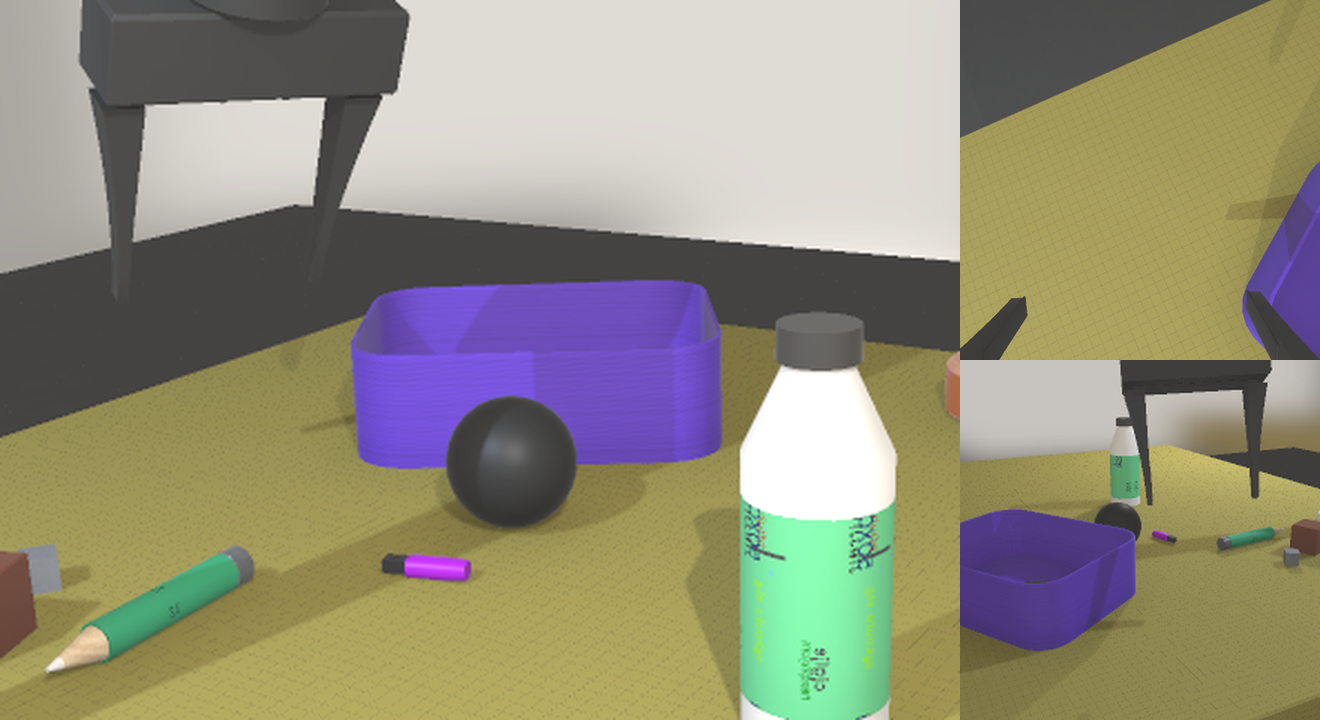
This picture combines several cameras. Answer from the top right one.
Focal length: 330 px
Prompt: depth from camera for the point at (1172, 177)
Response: It's about 28 centimetres away.

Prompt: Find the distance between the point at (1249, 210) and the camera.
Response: Close to 27 centimetres.

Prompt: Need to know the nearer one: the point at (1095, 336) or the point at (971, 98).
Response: Going with the point at (1095, 336).

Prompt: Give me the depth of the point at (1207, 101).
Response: I'd estimate 30 centimetres.

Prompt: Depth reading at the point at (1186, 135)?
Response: About 29 centimetres.

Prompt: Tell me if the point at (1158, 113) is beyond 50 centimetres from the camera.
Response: nope

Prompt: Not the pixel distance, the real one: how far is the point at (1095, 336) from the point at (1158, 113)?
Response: roughly 19 centimetres

